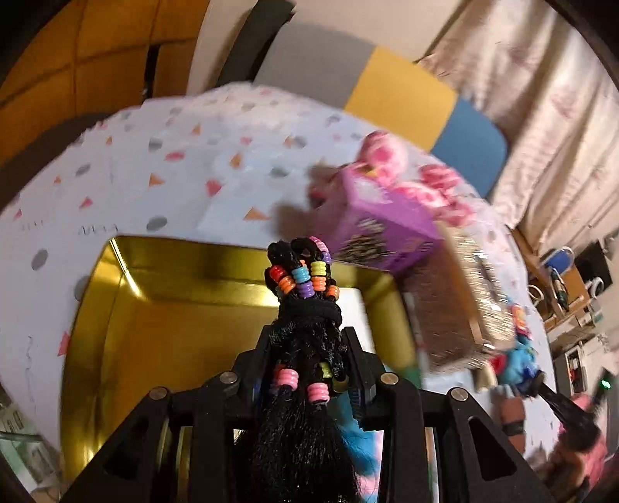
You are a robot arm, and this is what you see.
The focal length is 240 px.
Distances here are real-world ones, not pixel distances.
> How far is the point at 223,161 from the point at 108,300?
26.5 cm
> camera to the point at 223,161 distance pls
32.7 cm
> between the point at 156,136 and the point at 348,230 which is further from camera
the point at 156,136
